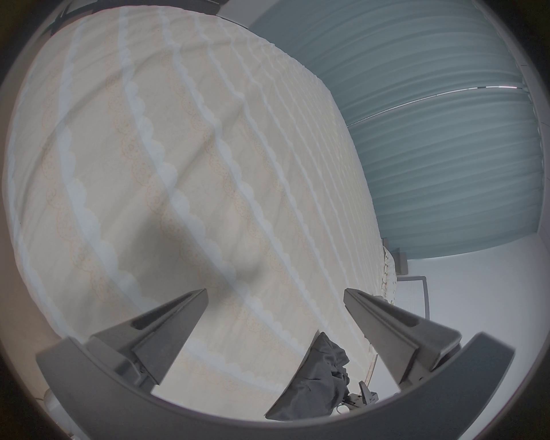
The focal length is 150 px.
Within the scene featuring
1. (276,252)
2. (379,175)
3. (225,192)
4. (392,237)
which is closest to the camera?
(225,192)

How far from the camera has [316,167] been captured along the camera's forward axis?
1.118 ft

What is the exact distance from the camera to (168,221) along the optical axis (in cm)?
11.2

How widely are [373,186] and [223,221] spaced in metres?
1.617

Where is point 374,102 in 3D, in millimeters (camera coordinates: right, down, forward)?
(863, -1013, 916)

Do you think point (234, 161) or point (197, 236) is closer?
point (197, 236)

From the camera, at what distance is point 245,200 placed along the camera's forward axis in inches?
6.99

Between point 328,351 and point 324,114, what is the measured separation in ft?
2.575

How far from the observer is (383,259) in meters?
1.183

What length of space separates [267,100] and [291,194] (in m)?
0.198

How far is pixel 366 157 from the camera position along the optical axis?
3.995 feet

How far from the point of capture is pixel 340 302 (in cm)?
34.0

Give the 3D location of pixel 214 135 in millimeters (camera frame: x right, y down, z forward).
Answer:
(-71, -100, 154)

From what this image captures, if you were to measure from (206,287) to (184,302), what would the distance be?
63 millimetres

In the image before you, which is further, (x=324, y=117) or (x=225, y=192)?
(x=324, y=117)

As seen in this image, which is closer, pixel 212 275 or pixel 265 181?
pixel 212 275

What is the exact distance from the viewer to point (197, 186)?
13.6cm

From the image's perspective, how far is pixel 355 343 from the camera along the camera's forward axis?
0.432 meters

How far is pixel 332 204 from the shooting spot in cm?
37.8

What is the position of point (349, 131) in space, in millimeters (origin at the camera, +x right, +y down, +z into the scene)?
(704, -835, 1170)

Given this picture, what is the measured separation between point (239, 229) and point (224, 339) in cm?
12.1

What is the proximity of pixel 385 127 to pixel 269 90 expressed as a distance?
1.340 m

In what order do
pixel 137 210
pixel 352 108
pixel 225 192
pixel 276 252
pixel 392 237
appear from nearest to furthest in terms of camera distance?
pixel 137 210 < pixel 225 192 < pixel 276 252 < pixel 352 108 < pixel 392 237
